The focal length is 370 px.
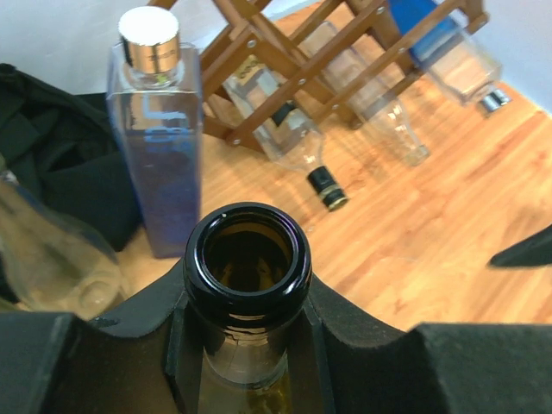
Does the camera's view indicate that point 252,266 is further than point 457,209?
No

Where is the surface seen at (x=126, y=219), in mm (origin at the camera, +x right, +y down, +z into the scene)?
(-174, 14, 421)

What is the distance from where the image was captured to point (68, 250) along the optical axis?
0.858 feet

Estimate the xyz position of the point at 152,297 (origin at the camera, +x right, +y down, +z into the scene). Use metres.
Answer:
(-0.031, 0.022, 0.090)

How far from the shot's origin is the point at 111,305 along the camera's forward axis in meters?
0.330

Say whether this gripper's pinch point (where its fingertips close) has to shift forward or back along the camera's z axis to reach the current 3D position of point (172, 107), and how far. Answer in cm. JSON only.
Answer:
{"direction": "forward", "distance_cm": 8.7}

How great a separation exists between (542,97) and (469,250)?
0.452 meters

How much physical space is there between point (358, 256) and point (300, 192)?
0.120m

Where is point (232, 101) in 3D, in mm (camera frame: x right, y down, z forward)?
(-64, -153, 539)

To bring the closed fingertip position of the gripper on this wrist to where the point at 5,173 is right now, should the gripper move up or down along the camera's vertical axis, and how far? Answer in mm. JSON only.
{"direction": "up", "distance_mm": 38}

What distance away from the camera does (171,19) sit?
212 mm

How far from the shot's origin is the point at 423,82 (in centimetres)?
70.1

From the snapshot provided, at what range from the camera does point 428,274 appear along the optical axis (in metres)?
0.518

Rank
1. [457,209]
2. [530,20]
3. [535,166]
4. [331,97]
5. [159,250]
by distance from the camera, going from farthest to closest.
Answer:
[530,20] → [535,166] → [457,209] → [331,97] → [159,250]

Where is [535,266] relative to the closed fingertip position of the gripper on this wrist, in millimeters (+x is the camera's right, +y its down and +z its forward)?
(197, 22, 129)

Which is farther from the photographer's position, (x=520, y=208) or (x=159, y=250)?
(x=520, y=208)

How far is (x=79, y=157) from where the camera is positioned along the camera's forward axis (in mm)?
421

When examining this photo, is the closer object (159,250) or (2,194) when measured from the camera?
(2,194)

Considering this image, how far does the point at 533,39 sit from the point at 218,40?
0.632 meters

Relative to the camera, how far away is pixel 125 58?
21.9cm

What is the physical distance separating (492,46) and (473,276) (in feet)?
1.742

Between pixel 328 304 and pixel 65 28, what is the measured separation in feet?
1.712

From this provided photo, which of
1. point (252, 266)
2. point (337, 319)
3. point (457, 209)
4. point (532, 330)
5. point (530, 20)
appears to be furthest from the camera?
point (530, 20)

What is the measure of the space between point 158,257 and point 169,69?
28.4 cm

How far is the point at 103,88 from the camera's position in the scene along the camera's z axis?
56.3 cm

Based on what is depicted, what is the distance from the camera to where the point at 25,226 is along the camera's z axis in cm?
21.6

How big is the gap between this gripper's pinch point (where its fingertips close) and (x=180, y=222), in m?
0.240
